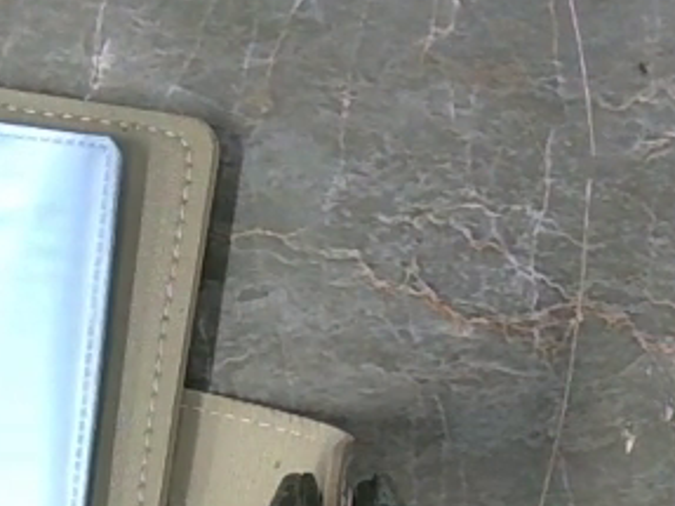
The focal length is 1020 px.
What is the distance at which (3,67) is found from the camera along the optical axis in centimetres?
16.6

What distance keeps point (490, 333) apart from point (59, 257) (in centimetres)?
6.8

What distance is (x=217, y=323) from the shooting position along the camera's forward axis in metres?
0.16

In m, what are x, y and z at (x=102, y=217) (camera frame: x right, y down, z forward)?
(-0.036, -0.005, 0.157)

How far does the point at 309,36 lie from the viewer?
0.531 ft

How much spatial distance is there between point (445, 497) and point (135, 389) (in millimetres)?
53

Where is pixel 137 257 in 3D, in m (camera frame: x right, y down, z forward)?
(-0.031, 0.001, 0.161)

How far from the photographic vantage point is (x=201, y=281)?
6.44 inches

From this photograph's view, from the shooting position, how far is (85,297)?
6.20 inches

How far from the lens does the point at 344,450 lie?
16.1 centimetres

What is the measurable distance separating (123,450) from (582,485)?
0.241 feet

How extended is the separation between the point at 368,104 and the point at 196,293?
0.04 m

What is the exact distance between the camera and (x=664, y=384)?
157 millimetres

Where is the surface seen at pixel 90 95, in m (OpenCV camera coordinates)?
(-0.039, -0.024, 0.165)

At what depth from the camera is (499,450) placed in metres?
0.16

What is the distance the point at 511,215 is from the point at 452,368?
0.03 meters

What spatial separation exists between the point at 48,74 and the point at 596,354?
0.318 feet

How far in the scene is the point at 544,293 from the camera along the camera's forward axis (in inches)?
6.25
